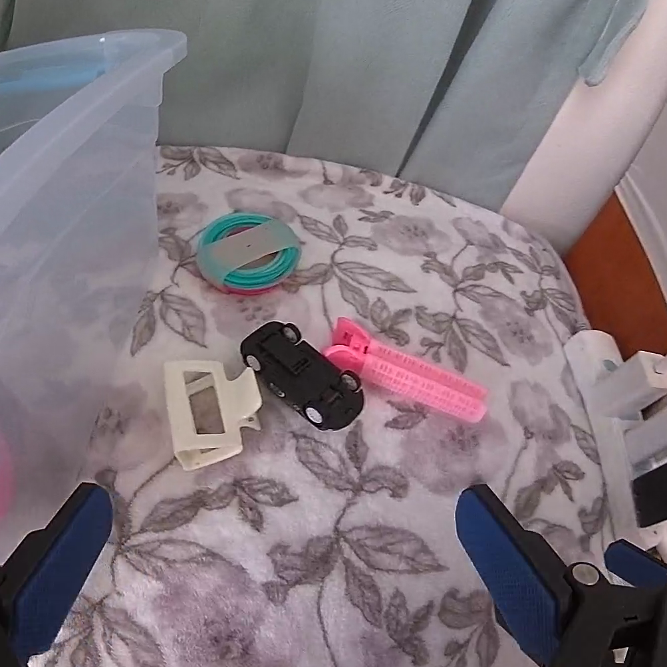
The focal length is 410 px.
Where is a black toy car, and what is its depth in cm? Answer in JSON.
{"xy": [302, 375], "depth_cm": 21.9}
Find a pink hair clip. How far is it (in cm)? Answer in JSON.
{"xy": [405, 371], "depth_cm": 22.8}
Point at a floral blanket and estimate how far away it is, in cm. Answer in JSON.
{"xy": [316, 578], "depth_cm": 18.2}
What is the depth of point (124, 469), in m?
0.20
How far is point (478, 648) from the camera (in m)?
0.17
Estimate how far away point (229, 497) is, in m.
0.20
